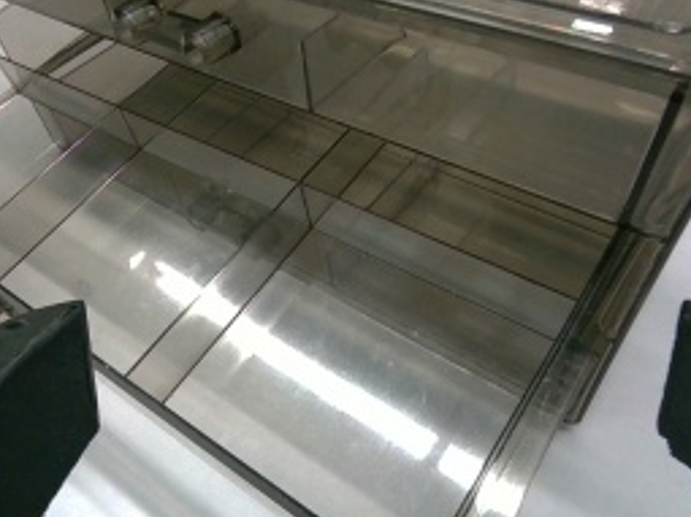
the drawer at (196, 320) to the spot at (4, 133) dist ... 0.157 m
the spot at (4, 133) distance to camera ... 0.270 m
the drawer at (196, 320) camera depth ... 0.191 m
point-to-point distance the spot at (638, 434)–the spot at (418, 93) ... 0.108 m
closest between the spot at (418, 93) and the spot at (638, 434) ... the spot at (418, 93)
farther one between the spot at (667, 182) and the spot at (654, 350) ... the spot at (654, 350)
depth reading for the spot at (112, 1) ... 0.158 m
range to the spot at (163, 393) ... 0.174 m
